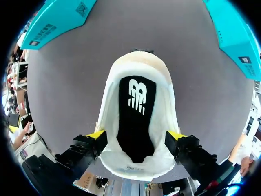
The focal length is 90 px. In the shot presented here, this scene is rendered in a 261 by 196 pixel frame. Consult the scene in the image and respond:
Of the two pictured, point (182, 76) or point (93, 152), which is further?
point (182, 76)

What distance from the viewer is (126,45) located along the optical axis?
0.503 ft

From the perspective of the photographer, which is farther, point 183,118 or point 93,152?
point 183,118

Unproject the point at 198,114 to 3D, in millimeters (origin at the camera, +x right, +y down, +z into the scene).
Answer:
(165, 38, 186)

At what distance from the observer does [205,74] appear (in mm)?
159

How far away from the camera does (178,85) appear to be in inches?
6.72

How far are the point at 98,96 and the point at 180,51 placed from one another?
0.215 meters

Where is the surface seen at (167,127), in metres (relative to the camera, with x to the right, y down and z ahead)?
(0.042, 0.036, 0.106)

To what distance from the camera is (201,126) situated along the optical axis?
19.5 cm

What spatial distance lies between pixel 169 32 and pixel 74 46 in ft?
0.797

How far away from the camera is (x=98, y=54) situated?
0.159m

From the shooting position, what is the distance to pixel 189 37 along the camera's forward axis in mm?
137

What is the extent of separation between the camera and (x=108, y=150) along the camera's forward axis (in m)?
0.108

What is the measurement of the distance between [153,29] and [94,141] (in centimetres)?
22.6

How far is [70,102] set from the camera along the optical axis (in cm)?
19.1

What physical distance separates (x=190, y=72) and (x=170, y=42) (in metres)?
0.082

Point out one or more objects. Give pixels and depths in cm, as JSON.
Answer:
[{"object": "black insole", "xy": [135, 118], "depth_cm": 14.7}]
